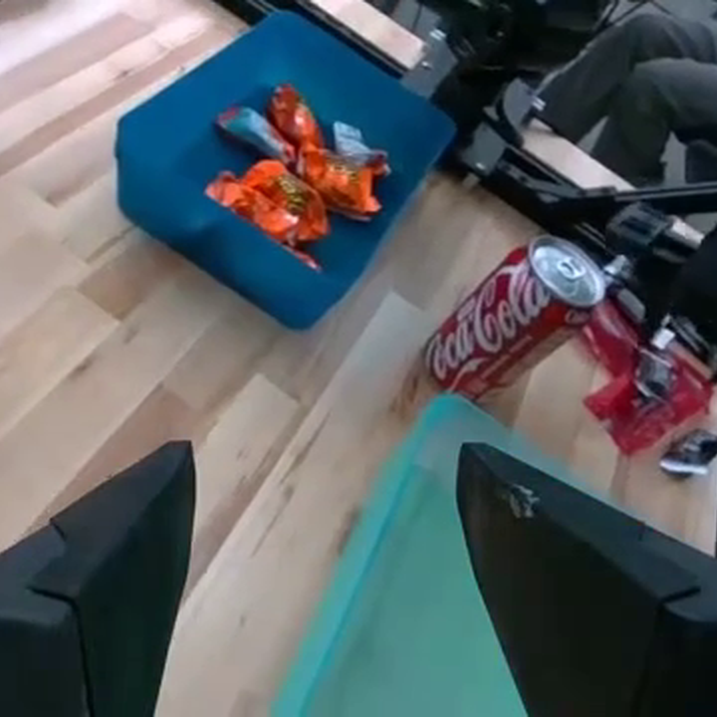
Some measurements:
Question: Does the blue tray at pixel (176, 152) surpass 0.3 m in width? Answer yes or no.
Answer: No.

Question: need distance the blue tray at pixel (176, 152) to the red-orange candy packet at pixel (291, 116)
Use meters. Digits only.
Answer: 0.113

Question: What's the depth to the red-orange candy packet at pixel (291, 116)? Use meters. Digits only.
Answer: 0.556

